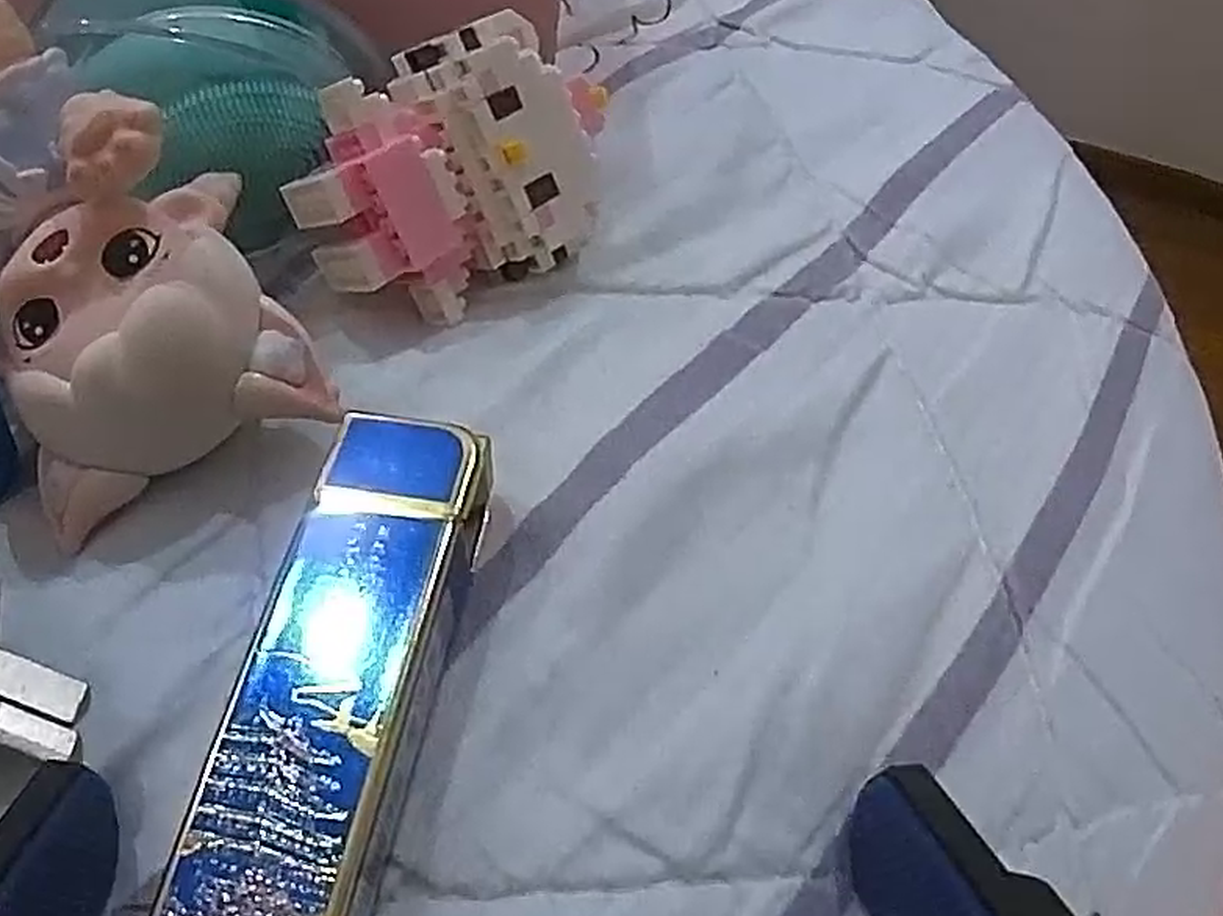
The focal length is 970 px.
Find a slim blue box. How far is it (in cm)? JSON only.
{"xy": [266, 891], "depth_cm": 9.2}
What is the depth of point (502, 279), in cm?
15.8
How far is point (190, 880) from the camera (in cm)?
9.2
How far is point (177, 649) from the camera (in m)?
0.118
